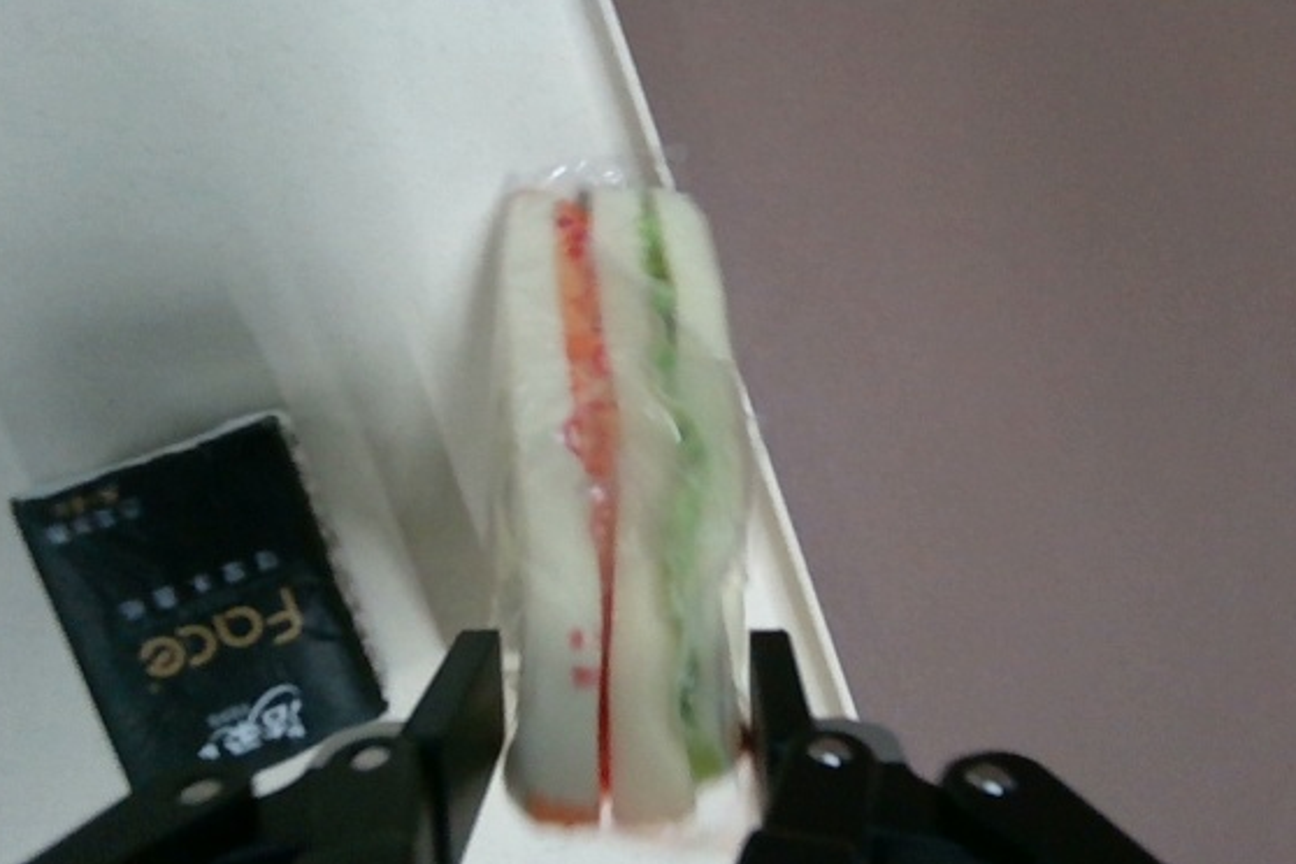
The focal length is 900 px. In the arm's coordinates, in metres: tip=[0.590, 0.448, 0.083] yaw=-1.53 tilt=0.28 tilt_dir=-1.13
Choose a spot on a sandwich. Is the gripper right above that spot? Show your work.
Sandwich: at (621, 500)
Spot straight below the gripper: (630, 668)
Error right in the picture ~ 0.001 m
Error up in the picture ~ 0.027 m
Picture right, in the arm's axes = (cos(yaw), sin(yaw)) = (cos(-1.53), sin(-1.53)) = (0.041, -0.999)
Picture up, in the arm's axes = (-sin(yaw), cos(yaw)) = (0.999, 0.041)
Move = error right * picture right + error up * picture up = 0.001 * (0.041, -0.999) + 0.027 * (0.999, 0.041) = (0.027, 0.000) m
Target = tip + move = (0.590, 0.448) + (0.027, 0.000) = (0.617, 0.448) m
Length of the move = sqrt(0.027**2 + 0.000**2) = 0.027 m
Lined up (within 0.02 m)? 0.027 >= 0.02, so no
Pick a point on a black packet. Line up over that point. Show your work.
Black packet: at (200, 630)
Spot straight below the gripper: (630, 668)
Error right in the picture ~ -0.082 m
Error up in the picture ~ -0.004 m
Picture right, in the arm's axes = (cos(yaw), sin(yaw)) = (cos(-1.53), sin(-1.53)) = (0.041, -0.999)
Picture up, in the arm's axes = (-sin(yaw), cos(yaw)) = (0.999, 0.041)
Move = error right * picture right + error up * picture up = -0.082 * (0.041, -0.999) + (-0.004) * (0.999, 0.041) = (-0.007, 0.082) m
Target = tip + move = (0.590, 0.448) + (-0.007, 0.082) = (0.583, 0.530) m
Length of the move = sqrt((-0.007)**2 + 0.082**2) = 0.082 m
Lined up before moving (within 0.02 m)? 0.082 >= 0.02, so no
